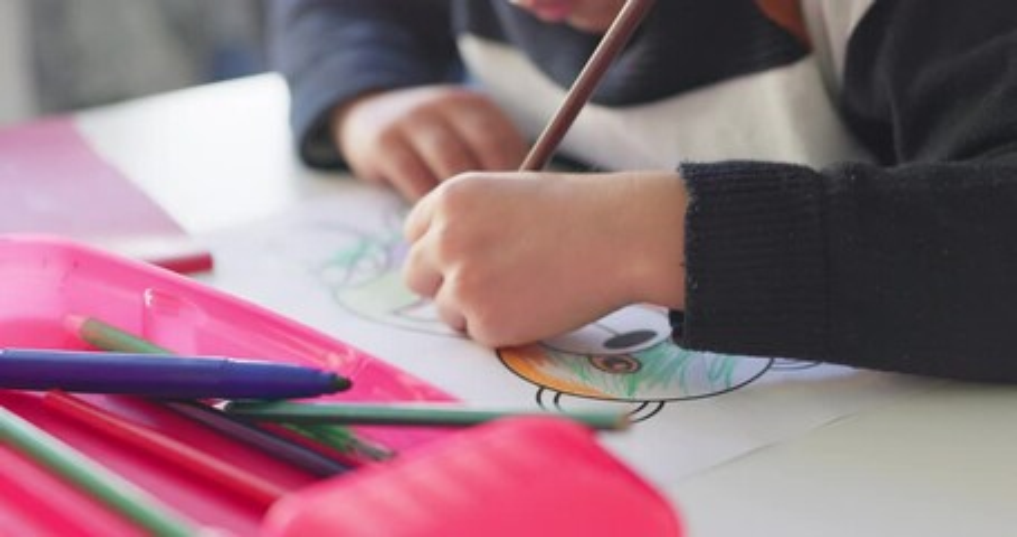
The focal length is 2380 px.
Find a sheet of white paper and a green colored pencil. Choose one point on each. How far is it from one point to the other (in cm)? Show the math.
Sheet of white paper: at (564, 372), depth: about 87.8 cm
Green colored pencil: at (407, 415), depth: about 74.2 cm
Difference across the image: about 5.3 cm
Depth difference = 87.8 - 74.2 = 13.6 cm
Distance = sqrt(difference across the image^2 + depth difference^2) = sqrt(5.3^2 + 13.6^2) = 14.6 cm
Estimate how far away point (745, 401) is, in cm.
85.1
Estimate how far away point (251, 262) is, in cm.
99.0
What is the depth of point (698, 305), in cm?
85.7
